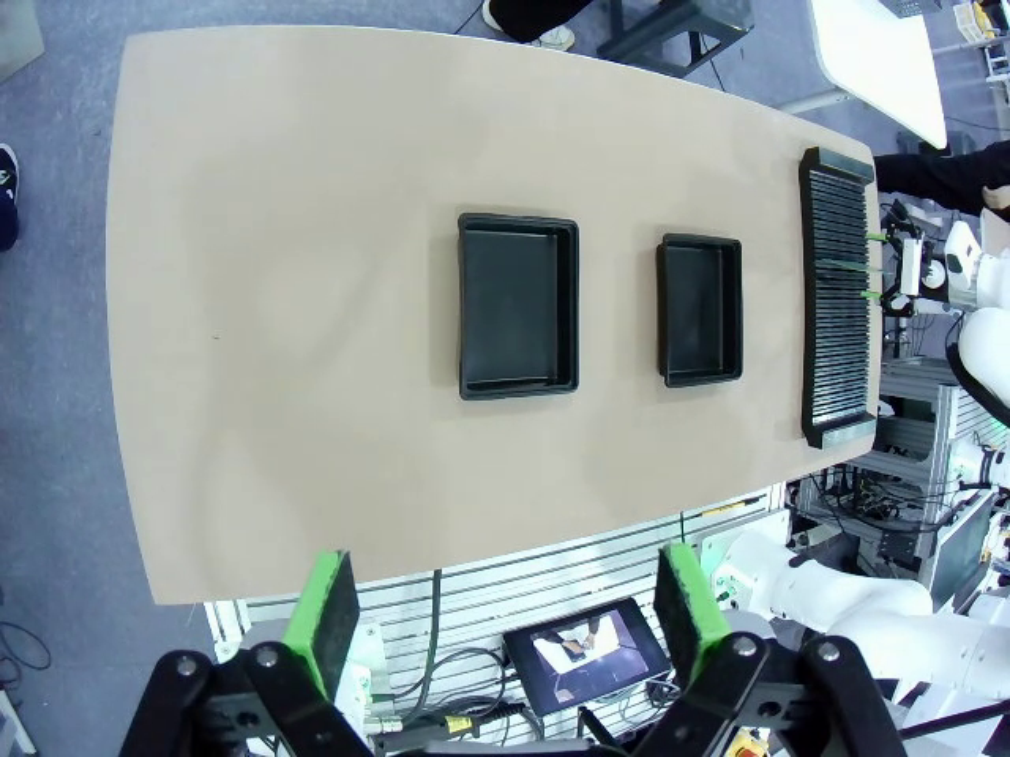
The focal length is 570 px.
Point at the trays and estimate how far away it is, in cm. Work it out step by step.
Position in the image: (518, 305)
Opposite edges: (518, 216), (518, 396)
Size in the image = 396 - 216 = 180 px
True size: about 19.0 cm
Depth = focal length * true size / size in the image = 570 * 19.0 / 180 = 60.2 cm
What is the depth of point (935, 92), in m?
1.012
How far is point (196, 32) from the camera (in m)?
0.432
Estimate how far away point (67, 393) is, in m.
1.119
